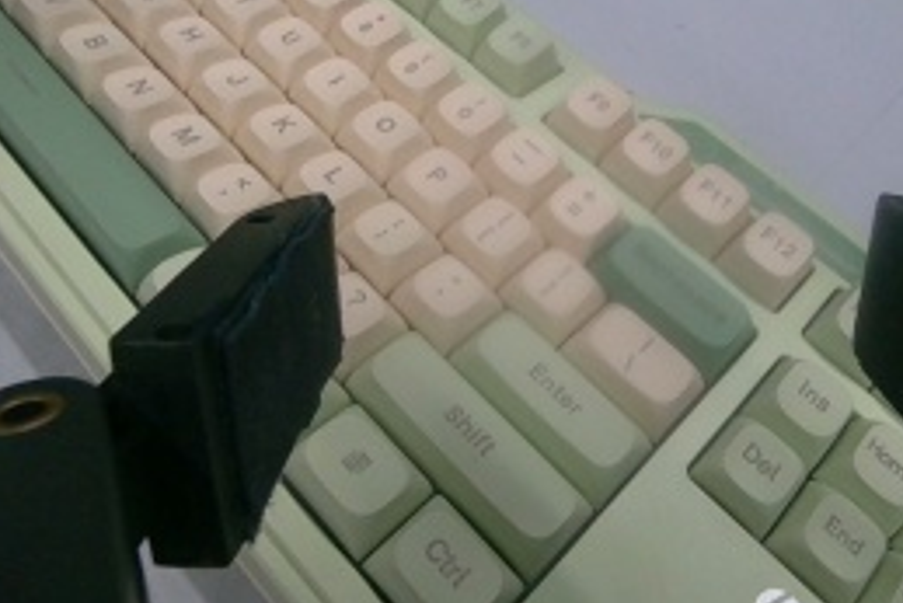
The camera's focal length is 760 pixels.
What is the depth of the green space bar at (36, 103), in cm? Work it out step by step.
Physical size ~ 1.8 cm
Edge pixels: (0, 135), (64, 81)
Size in pixels = sqrt((64 - 0)**2 + (135 - 81)**2) = 84 px
Depth = focal length * physical size / size in pixels = 760 * 1.8 / 84 = 16.3 cm
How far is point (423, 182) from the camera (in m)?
0.174
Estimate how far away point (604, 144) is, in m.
0.191
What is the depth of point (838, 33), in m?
0.319
